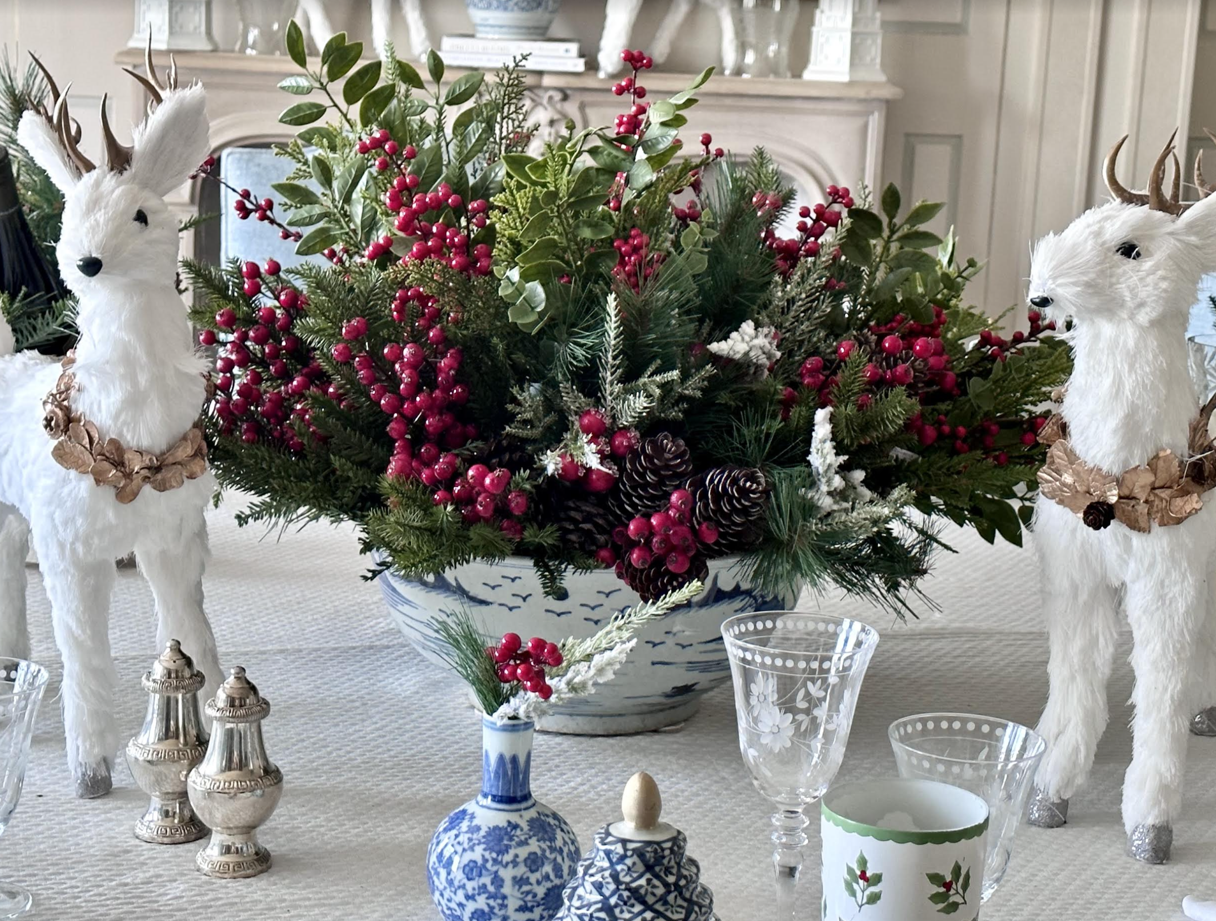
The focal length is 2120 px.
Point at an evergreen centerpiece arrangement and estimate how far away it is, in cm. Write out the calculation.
Pixel: (604, 349)
Endpoints: (191, 264), (1036, 446)
Size in the image = sqrt((1036 - 191)^2 + (446 - 264)^2) = 864 px
Actual size: about 65.3 cm
Distance from the camera = focal length * actual size / size in the image = 2120 * 65.3 / 864 = 160.2 cm
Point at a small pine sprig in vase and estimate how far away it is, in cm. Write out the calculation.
Pixel: (543, 661)
Endpoints: (456, 673), (699, 593)
Size in the image = sqrt((699 - 456)^2 + (673 - 593)^2) = 256 px
Actual size: about 15.9 cm
Distance from the camera = focal length * actual size / size in the image = 2120 * 15.9 / 256 = 131.7 cm
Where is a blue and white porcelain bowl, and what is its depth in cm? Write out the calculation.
Pixel: (584, 612)
Endpoints: (387, 597), (726, 660)
Size in the image = sqrt((726 - 387)^2 + (660 - 597)^2) = 345 px
Actual size: about 26.1 cm
Distance from the camera = focal length * actual size / size in the image = 2120 * 26.1 / 345 = 160.4 cm
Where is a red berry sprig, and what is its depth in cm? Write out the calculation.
Pixel: (264, 361)
Endpoints: (254, 262), (271, 442)
Size in the image = sqrt((271 - 254)^2 + (442 - 262)^2) = 181 px
Actual size: about 14.2 cm
Distance from the camera = focal length * actual size / size in the image = 2120 * 14.2 / 181 = 166.3 cm
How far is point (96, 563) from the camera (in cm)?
156.4
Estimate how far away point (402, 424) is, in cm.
155.7
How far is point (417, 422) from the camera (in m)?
1.591
